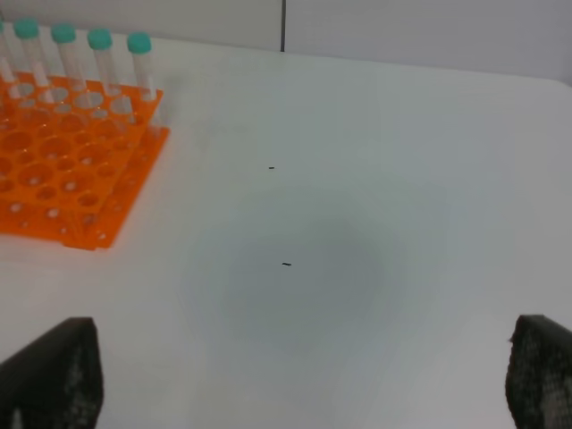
The distance from the camera to the spot at (293, 197) minus the distance to the spot at (276, 354) comes out to 11.8 cm.
The distance from the camera to the spot at (279, 32) minus the distance to the spot at (494, 158) comes out to 12.2 cm.
The distance from the camera to the spot at (456, 231) minus the distance to the spot at (215, 348) comes out to 9.2 cm.
Measured in 3D, the distance from the spot at (456, 231) to the spot at (279, 32) is 36.6 cm.
The estimated distance from the spot at (465, 269) to the spot at (215, 348) is 23.1 cm.
The range from the camera to the spot at (465, 269) is 49.1 cm.
